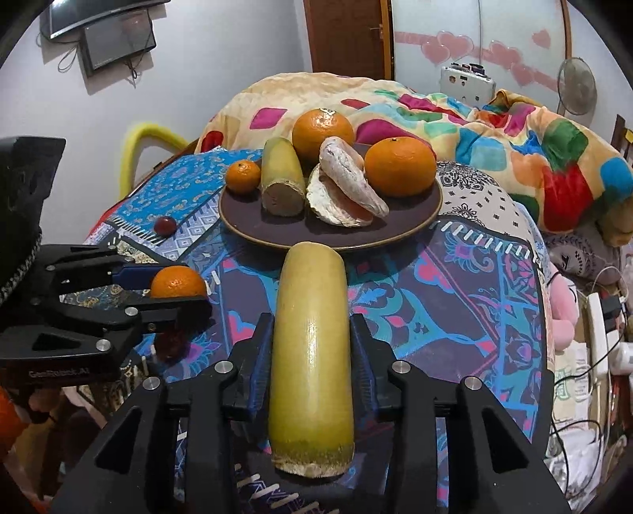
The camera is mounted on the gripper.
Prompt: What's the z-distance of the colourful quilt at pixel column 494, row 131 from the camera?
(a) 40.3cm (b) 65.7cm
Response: (a)

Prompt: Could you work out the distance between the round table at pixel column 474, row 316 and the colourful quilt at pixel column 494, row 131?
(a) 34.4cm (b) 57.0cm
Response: (b)

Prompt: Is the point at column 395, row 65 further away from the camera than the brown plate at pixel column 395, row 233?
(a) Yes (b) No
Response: (a)

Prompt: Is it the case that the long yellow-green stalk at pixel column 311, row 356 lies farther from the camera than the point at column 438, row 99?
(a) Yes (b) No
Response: (b)

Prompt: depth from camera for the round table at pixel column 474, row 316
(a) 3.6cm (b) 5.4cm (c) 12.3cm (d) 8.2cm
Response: (c)

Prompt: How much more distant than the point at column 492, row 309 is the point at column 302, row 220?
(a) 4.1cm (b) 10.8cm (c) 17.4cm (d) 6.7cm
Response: (d)

